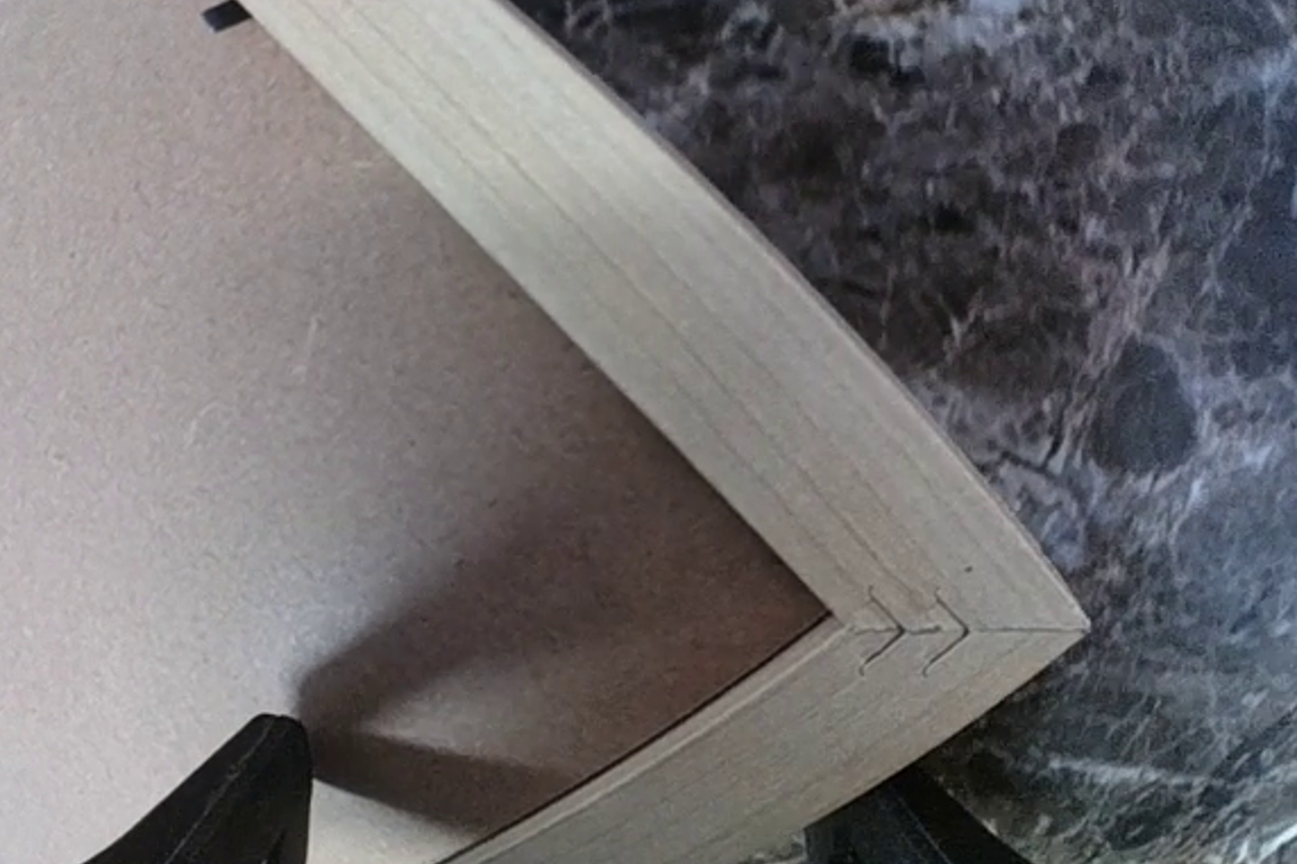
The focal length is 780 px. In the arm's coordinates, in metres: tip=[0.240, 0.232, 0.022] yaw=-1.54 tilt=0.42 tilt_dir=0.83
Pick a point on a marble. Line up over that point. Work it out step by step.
Marble: at (978, 60)
Where the gripper would land: (556, 760)
Offset right in the image ≈ 0.049 m
Offset up in the image ≈ 0.089 m
Image right, in the arm's axes = (cos(yaw), sin(yaw)) = (cos(-1.54), sin(-1.54)) = (0.031, -1.000)
Image up, in the arm's axes = (-sin(yaw), cos(yaw)) = (1.000, 0.031)
Move = offset right * image right + offset up * image up = 0.049 * (0.031, -1.000) + 0.089 * (1.000, 0.031) = (0.091, -0.046) m
Target = tip + move = (0.240, 0.232) + (0.091, -0.046) = (0.331, 0.186) m
Length of the move = sqrt(0.091^2 + (-0.046)^2) = 0.102 m
Lined up before moving (within 0.02 m)? 0.102 >= 0.02, so no
